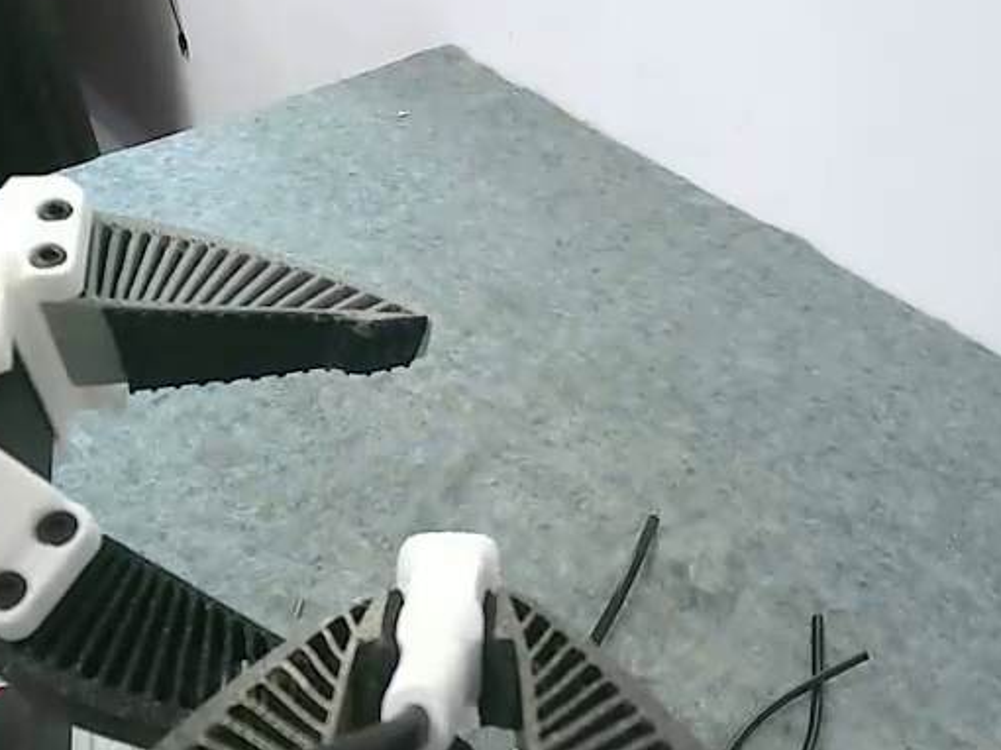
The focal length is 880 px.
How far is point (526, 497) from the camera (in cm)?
43.1
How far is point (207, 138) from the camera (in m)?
0.654
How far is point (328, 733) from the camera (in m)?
0.096
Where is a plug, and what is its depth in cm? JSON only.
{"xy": [442, 591], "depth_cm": 11.6}
